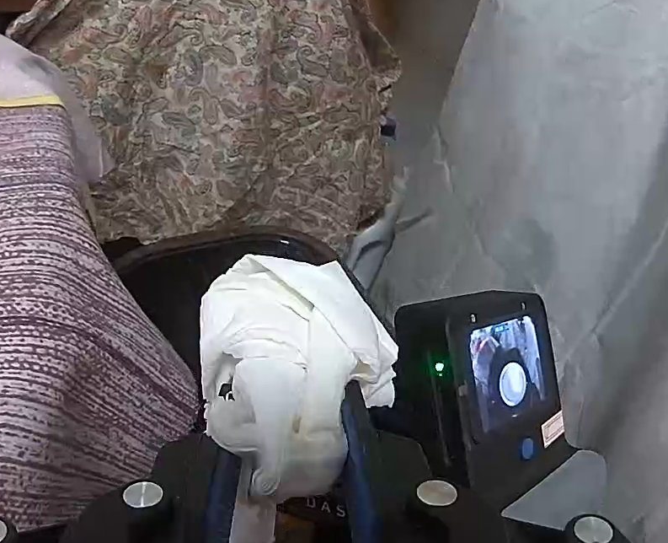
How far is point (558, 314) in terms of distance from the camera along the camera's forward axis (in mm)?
424

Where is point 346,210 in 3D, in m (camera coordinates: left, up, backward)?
(-0.020, 0.097, -0.820)

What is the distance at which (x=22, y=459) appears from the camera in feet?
0.367

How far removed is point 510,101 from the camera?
0.447m

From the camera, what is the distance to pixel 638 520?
30.0cm

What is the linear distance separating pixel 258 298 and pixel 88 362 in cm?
6.8

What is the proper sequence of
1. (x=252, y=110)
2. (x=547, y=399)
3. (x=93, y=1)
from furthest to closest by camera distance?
(x=252, y=110), (x=93, y=1), (x=547, y=399)

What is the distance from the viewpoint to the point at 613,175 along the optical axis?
36.9 cm

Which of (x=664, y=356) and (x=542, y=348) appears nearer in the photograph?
(x=542, y=348)

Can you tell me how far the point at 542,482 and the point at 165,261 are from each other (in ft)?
1.091

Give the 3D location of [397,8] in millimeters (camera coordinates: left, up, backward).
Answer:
(-152, 592, -1064)

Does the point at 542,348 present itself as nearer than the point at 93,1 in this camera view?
Yes

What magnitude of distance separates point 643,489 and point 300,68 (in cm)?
62.0

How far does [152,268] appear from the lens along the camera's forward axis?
41.0 cm

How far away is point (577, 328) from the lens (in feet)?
1.346

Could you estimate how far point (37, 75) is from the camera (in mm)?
256

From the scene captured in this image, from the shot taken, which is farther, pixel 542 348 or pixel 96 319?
pixel 542 348

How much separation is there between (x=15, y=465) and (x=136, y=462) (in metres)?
0.074

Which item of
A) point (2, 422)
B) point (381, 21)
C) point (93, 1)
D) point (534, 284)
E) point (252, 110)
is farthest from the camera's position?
point (381, 21)

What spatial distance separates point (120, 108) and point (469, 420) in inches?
23.06

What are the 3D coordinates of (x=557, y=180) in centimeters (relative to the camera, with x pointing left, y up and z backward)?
(-19.2, 7.6, -41.0)

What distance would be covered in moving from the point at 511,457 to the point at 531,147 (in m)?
0.310

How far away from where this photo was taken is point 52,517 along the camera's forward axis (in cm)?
11.7
